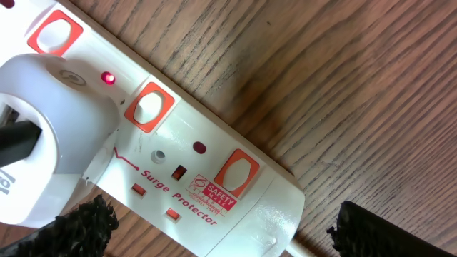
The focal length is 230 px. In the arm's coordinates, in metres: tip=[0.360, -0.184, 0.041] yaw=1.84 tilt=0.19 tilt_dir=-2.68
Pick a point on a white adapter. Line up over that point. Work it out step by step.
White adapter: at (43, 157)
Going straight down, the gripper lands at: (228, 184)
Error right in the image ~ -0.066 m
Error up in the image ~ 0.025 m
Image right, in the arm's axes = (cos(yaw), sin(yaw)) = (cos(1.84), sin(1.84)) = (-0.266, 0.964)
Image up, in the arm's axes = (-sin(yaw), cos(yaw)) = (-0.964, -0.266)
Move = error right * image right + error up * image up = -0.066 * (-0.266, 0.964) + 0.025 * (-0.964, -0.266) = (-0.007, -0.070) m
New position = tip + move = (0.360, -0.184) + (-0.007, -0.070) = (0.353, -0.254) m
Distance to move = sqrt((-0.007)**2 + (-0.070)**2) = 0.070 m
Lined up to begin with (within 0.02 m)? 0.070 >= 0.02, so no
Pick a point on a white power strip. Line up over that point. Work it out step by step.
White power strip: at (235, 193)
Going straight down, the gripper lands at: (228, 184)
Error right in the image ~ 0.005 m
Error up in the image ~ -0.004 m
Image right, in the arm's axes = (cos(yaw), sin(yaw)) = (cos(1.84), sin(1.84)) = (-0.266, 0.964)
Image up, in the arm's axes = (-sin(yaw), cos(yaw)) = (-0.964, -0.266)
Move = error right * image right + error up * image up = 0.005 * (-0.266, 0.964) + (-0.004) * (-0.964, -0.266) = (0.003, 0.006) m
New position = tip + move = (0.360, -0.184) + (0.003, 0.006) = (0.363, -0.178) m
Distance to move = sqrt(0.003**2 + 0.006**2) = 0.007 m
Lined up to begin with (within 0.02 m)? 0.007 < 0.02, so yes
